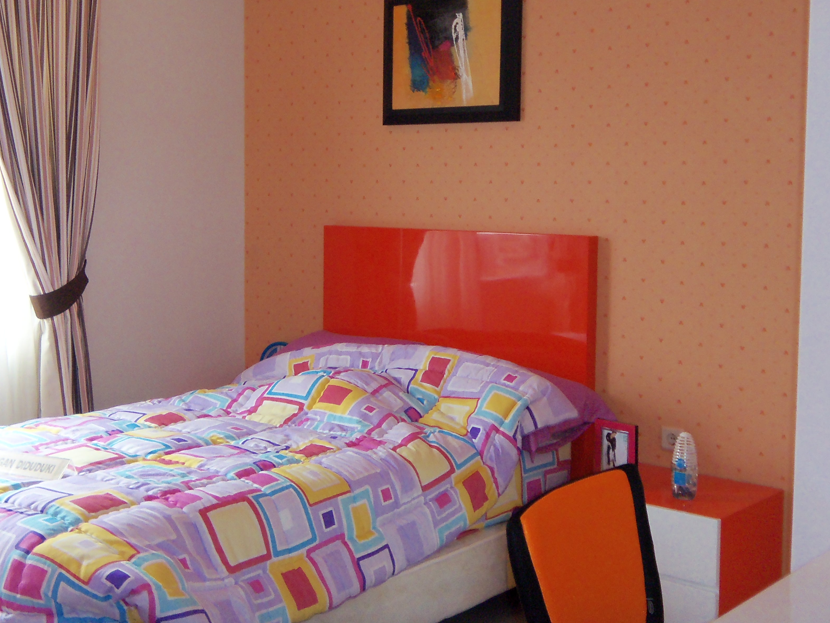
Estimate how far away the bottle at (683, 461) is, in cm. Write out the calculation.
Edge pixels: (685, 431), (685, 499)
Actual size ≈ 21.3 cm
Apparent size = 499 - 431 = 68 px
Focal length ≈ 1140 px
Depth = focal length · actual size / apparent size = 1140 · 21.3 / 68 = 357.1 cm
